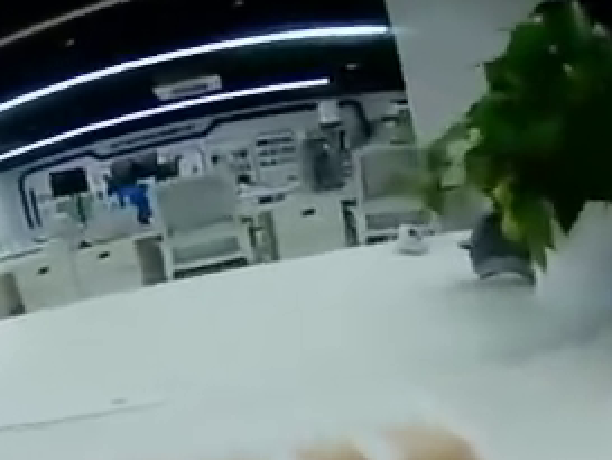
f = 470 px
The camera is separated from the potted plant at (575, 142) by 39 cm.
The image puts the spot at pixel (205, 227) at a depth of 248 cm.
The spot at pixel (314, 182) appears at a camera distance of 334 cm.
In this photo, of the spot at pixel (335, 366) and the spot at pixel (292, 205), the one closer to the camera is the spot at pixel (335, 366).
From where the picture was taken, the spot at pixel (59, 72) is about 427 cm away.
